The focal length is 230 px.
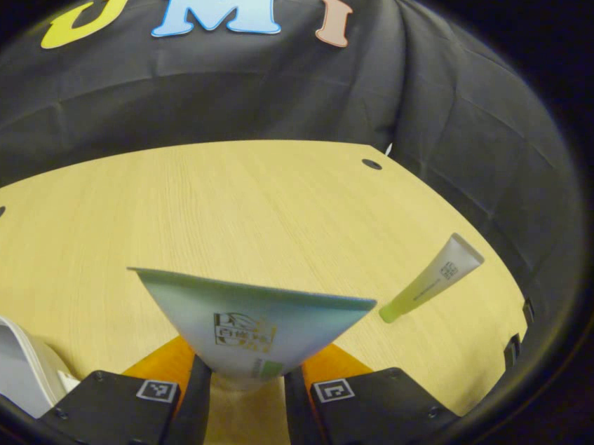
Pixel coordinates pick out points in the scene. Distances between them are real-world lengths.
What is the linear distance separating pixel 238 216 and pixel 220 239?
0.05m

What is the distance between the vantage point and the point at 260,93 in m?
0.63

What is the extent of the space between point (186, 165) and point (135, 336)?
1.188 ft

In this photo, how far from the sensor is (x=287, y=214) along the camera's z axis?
341mm

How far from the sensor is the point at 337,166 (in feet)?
1.73

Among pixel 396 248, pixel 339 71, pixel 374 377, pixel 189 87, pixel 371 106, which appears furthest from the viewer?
pixel 371 106

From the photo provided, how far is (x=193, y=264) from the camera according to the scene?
233 mm

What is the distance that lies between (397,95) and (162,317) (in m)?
1.20

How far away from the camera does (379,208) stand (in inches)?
16.69

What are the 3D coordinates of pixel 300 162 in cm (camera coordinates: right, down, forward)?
(1.2, -15.6, 49.9)

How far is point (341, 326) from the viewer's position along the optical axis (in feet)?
0.21

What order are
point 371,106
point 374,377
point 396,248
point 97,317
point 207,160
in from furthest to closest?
point 371,106
point 207,160
point 396,248
point 97,317
point 374,377

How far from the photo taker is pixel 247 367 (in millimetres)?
76

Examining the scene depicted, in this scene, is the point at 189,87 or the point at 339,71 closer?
the point at 189,87

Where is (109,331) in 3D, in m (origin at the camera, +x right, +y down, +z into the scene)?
(-0.178, 0.125, 0.137)

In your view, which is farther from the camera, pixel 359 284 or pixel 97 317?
pixel 359 284

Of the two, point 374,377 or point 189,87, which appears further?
point 189,87

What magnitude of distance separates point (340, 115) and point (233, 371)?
951 mm

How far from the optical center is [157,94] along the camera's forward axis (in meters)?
0.47

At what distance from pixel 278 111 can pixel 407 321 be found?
767mm

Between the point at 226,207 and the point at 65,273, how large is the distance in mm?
258

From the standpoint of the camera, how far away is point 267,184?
39.4 cm

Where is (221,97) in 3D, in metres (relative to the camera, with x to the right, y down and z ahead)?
(-0.214, -0.458, 0.582)
